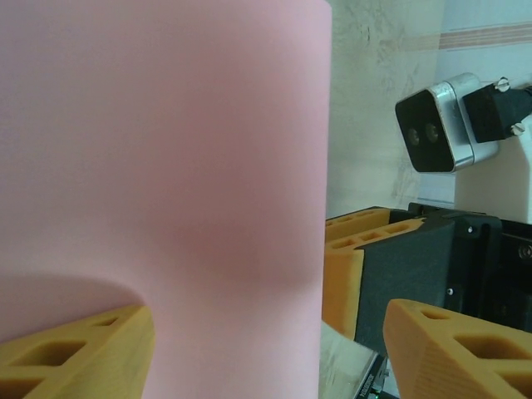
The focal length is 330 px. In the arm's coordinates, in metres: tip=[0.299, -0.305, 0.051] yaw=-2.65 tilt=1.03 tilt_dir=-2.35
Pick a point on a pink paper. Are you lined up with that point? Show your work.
Pink paper: at (163, 122)
Spot straight below the gripper: (206, 294)
Error right in the image ≈ -0.008 m
Error up in the image ≈ 0.054 m
Image right, in the arm's axes = (cos(yaw), sin(yaw)) = (cos(-2.65), sin(-2.65)) = (-0.882, -0.472)
Image up, in the arm's axes = (-sin(yaw), cos(yaw)) = (0.472, -0.882)
Move = error right × image right + error up × image up = -0.008 × (-0.882, -0.472) + 0.054 × (0.472, -0.882) = (0.033, -0.044) m
Goal = tip + move = (0.299, -0.305) + (0.033, -0.044) = (0.332, -0.349) m
Distance to move = √(0.033² + (-0.044)²) = 0.055 m
Lined up (within 0.02 m)? 0.055 ≥ 0.02, so no
